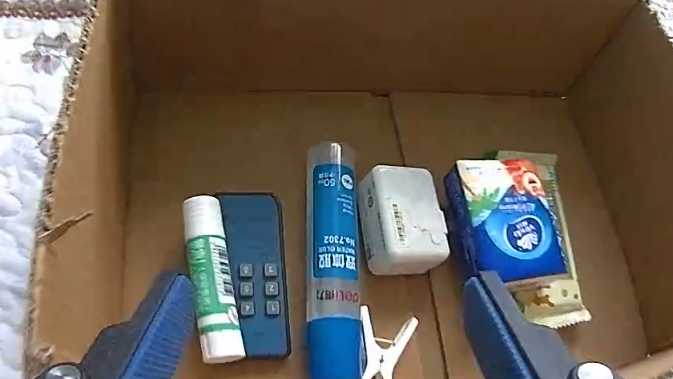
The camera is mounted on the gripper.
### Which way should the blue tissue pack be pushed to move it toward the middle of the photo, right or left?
left

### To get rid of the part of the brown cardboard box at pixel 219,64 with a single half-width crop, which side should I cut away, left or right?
left

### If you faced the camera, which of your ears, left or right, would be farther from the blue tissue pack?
right

